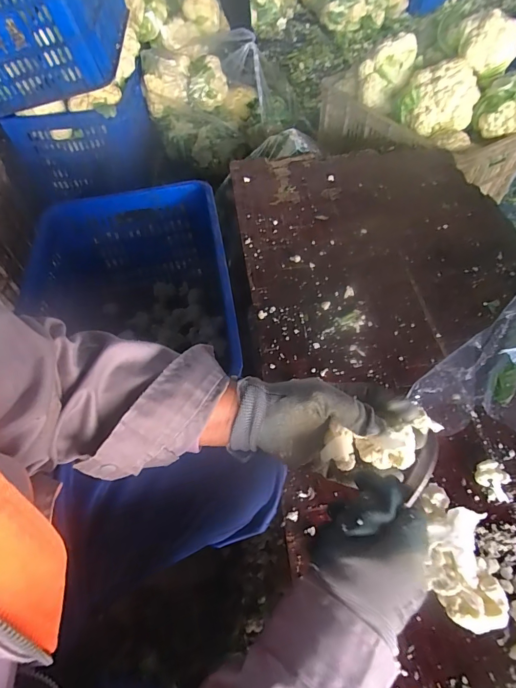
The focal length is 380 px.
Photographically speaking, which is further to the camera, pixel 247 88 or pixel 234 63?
pixel 247 88

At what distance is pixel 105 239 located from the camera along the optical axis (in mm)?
904

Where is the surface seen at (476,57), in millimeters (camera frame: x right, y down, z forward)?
(491, -644, 850)

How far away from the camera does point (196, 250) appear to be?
39.78 inches

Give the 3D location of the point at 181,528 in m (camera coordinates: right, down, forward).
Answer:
(-0.076, 0.183, 0.375)

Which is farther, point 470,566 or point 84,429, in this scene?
point 470,566

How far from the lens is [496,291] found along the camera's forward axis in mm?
605

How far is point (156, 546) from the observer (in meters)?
0.375

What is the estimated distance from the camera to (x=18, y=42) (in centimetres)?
86.1

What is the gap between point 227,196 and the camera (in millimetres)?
1003

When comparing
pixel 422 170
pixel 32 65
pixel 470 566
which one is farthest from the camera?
pixel 32 65

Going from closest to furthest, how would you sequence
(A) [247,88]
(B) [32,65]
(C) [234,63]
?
1. (B) [32,65]
2. (C) [234,63]
3. (A) [247,88]

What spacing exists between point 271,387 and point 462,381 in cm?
29.7

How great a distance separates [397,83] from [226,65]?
57.9 centimetres

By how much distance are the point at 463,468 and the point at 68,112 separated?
1.286m

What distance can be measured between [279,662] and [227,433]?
0.558 feet

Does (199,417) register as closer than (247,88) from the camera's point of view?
Yes

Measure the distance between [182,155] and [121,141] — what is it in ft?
0.781

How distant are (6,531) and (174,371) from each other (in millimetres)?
195

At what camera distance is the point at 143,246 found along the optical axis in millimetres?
951

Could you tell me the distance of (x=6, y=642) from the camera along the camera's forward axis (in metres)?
0.158

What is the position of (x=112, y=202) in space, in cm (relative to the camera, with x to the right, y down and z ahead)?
(-31.9, -31.0, 82.6)

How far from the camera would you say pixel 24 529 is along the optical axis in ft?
0.568
